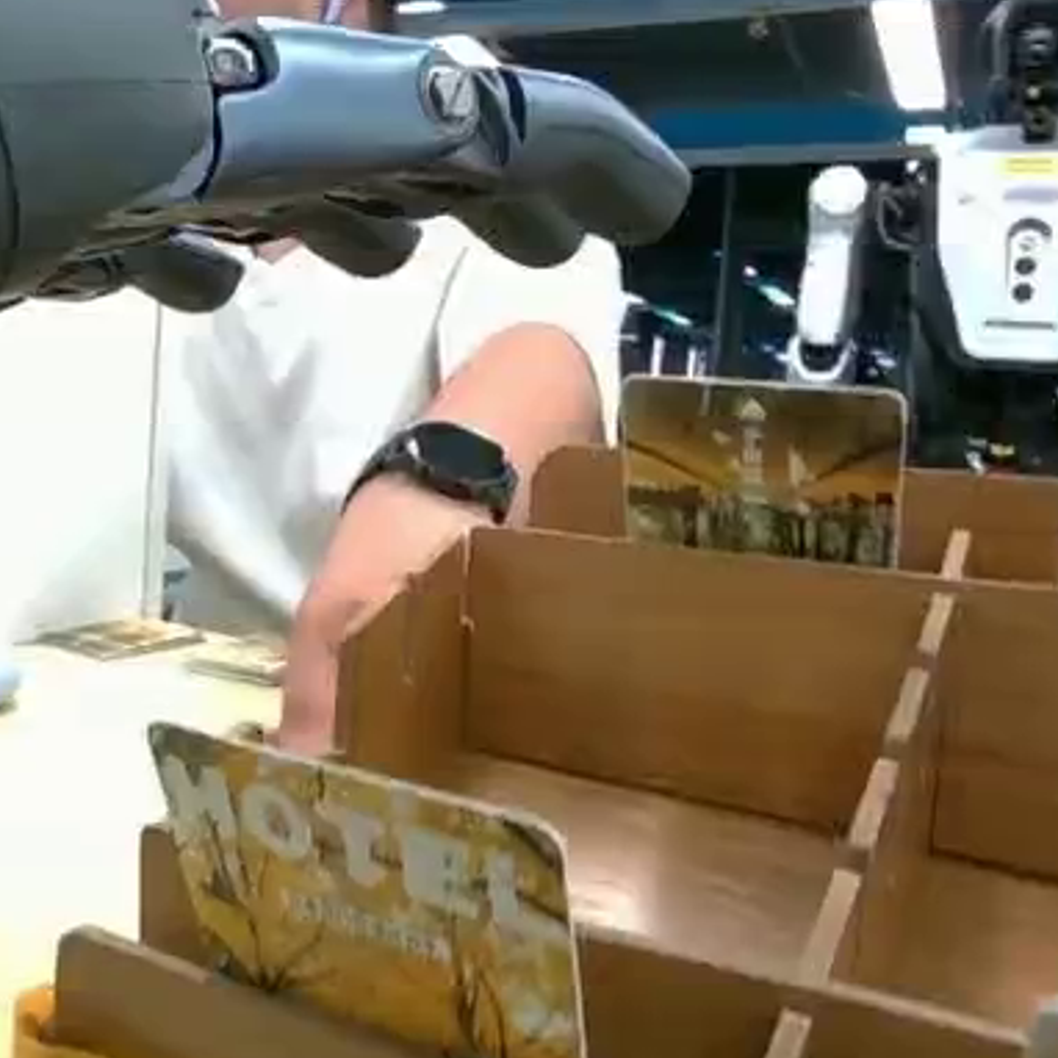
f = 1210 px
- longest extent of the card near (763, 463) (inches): 2
